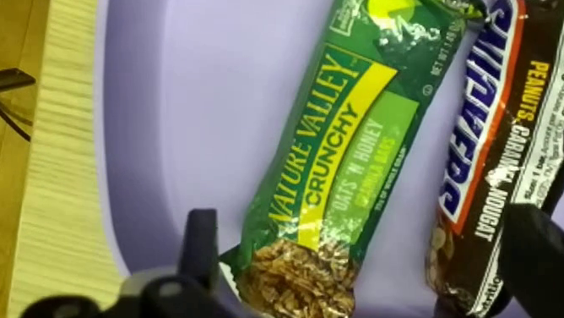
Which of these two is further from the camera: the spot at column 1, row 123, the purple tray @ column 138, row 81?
the spot at column 1, row 123
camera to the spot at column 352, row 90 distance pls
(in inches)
~8.0 inches
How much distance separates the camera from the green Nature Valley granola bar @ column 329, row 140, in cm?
~20.7 centimeters
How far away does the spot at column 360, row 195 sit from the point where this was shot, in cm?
~20.9 centimeters
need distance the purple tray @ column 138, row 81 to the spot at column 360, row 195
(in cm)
~9.0 centimeters
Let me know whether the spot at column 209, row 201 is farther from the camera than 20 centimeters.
yes
